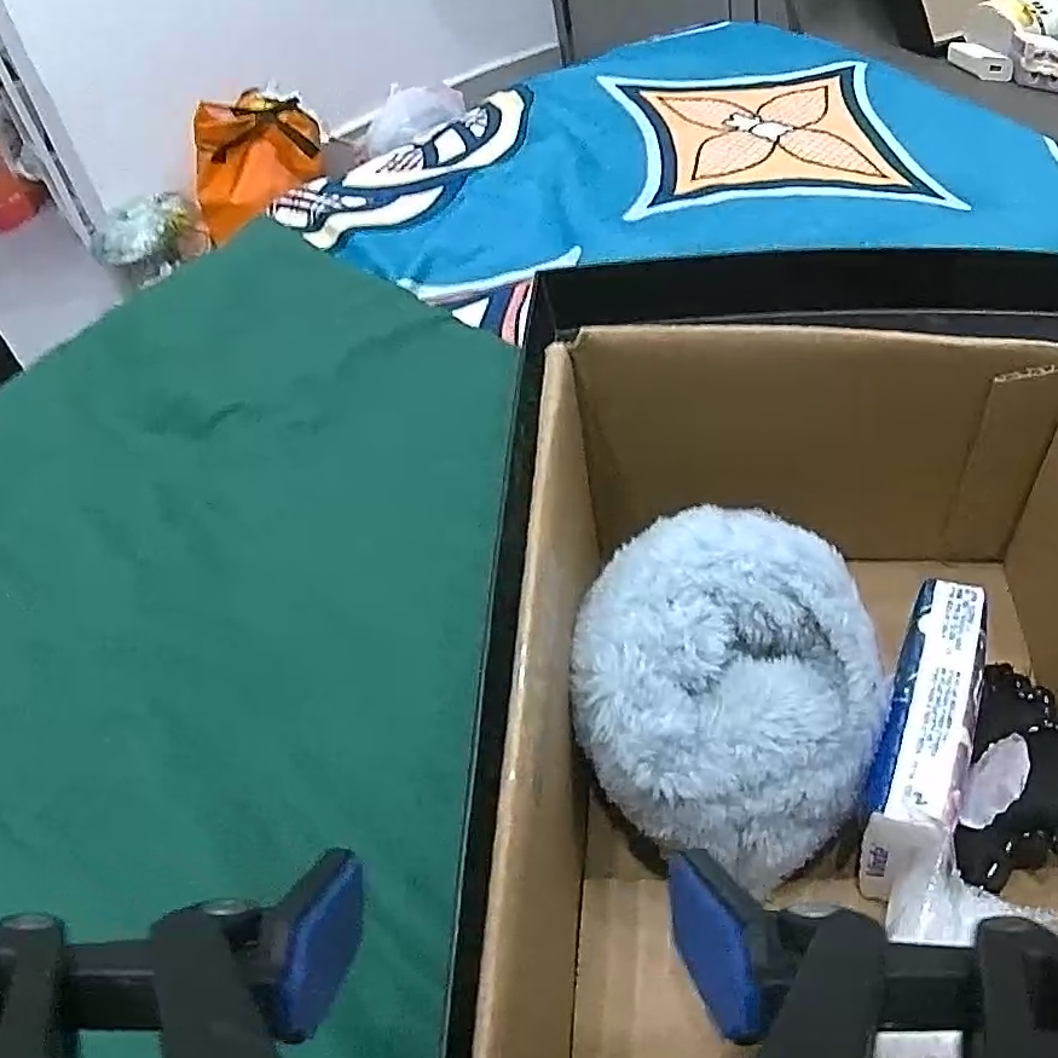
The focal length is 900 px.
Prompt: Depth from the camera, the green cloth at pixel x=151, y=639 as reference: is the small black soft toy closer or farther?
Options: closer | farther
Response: closer

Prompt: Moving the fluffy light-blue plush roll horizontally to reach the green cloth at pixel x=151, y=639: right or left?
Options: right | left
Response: left

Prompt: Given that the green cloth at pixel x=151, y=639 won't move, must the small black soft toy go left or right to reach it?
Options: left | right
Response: left

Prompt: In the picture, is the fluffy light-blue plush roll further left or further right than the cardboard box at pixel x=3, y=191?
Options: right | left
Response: right

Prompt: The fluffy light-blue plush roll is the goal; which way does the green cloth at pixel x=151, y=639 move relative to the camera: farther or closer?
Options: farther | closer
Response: closer

